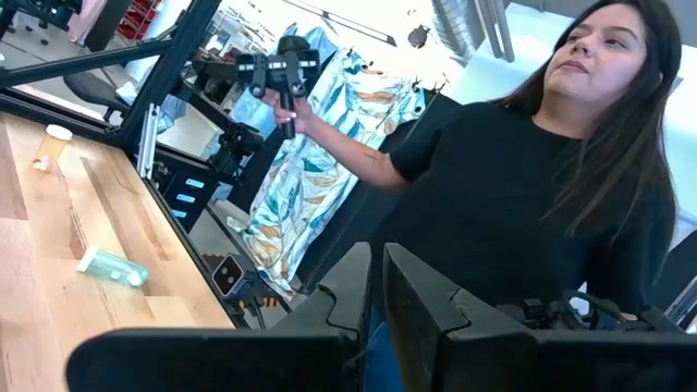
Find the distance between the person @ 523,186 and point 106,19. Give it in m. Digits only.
4.96
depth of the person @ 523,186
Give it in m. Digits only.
0.56
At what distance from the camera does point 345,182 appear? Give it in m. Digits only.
2.49
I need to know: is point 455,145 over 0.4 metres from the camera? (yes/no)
yes
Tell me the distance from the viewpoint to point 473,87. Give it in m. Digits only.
2.85
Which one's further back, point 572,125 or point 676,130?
point 676,130
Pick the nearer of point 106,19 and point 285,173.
point 285,173
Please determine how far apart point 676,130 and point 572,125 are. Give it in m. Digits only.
2.15
